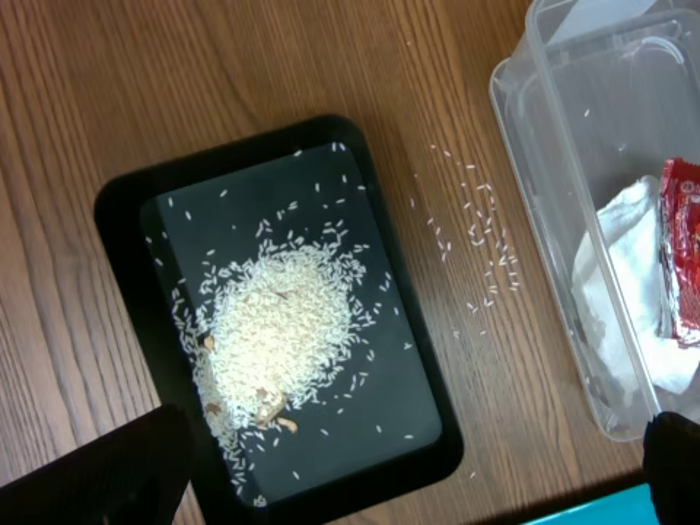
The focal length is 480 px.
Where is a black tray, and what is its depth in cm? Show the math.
Pixel: (356, 465)
Endpoints: (153, 372), (412, 287)
Apparent span = sqrt((412 - 153)^2 + (372 - 287)^2) = 273 px
Real span ≈ 19.2 cm
Depth = focal length * real span / apparent span = 480 * 19.2 / 273 = 33.8 cm
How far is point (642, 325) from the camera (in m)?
0.357
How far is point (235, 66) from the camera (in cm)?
35.4
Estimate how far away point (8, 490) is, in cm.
6.1
